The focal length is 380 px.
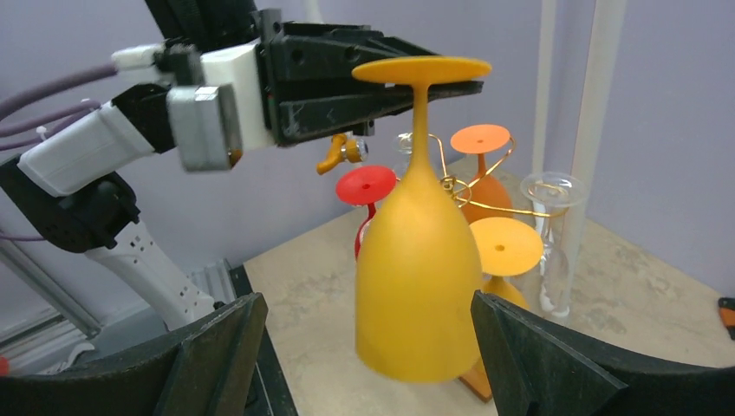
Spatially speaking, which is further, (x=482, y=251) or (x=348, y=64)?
(x=482, y=251)

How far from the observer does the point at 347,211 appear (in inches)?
40.09

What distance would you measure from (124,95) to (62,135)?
0.350 ft

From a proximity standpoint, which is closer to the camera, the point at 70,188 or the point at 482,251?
the point at 482,251

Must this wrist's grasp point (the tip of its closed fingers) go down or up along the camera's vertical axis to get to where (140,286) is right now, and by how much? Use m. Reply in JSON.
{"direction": "down", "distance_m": 0.074}

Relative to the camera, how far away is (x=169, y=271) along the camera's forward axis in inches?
21.10

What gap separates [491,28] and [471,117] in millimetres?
253

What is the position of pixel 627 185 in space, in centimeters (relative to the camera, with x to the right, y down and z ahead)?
(47.6, -5.3, 70.3)

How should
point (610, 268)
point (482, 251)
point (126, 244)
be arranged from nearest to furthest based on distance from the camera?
point (482, 251) → point (126, 244) → point (610, 268)

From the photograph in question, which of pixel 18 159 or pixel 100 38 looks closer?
pixel 18 159

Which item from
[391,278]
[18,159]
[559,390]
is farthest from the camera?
[18,159]

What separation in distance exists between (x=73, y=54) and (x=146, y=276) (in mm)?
387

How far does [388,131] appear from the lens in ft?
3.150

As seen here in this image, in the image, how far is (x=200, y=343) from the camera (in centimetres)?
8.3

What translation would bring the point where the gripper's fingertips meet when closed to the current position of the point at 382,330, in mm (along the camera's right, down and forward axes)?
(6, 39, 61)

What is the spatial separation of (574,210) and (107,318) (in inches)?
37.49

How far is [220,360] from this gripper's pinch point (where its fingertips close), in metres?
0.068

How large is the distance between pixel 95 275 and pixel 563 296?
2.952ft

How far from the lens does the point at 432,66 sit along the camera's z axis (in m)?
0.182

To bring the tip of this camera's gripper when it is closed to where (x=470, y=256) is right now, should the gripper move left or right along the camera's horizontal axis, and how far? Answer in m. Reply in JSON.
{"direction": "right", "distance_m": 0.055}

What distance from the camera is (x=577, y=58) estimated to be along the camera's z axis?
68.7 cm

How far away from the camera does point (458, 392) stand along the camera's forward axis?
1.915 ft

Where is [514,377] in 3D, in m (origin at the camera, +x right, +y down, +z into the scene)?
(0.035, 0.041, 0.093)

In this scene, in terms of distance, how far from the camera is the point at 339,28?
0.246m

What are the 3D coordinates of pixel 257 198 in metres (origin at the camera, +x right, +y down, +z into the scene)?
(-0.273, -0.034, 0.879)

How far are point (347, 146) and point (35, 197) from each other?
38.8 centimetres

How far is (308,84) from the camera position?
21.6 cm
